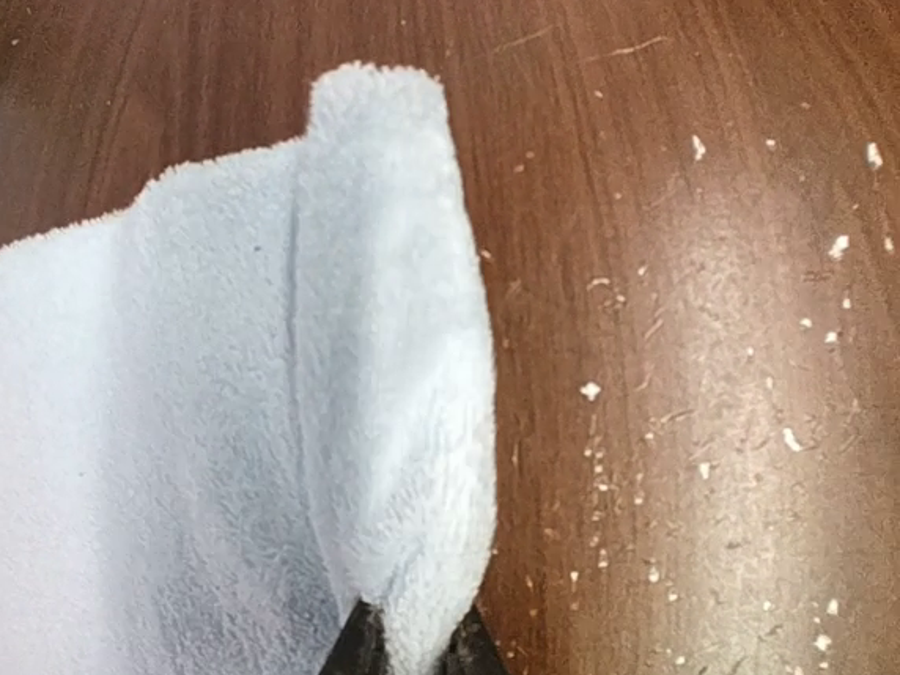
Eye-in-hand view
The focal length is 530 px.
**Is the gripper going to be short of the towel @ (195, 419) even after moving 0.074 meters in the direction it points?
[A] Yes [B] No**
[B] No

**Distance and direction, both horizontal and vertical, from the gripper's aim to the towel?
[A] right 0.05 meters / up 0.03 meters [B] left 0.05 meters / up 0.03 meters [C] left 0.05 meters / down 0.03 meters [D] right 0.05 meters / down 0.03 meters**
[B] left 0.05 meters / up 0.03 meters

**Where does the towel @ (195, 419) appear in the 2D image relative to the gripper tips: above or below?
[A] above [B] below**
[A] above

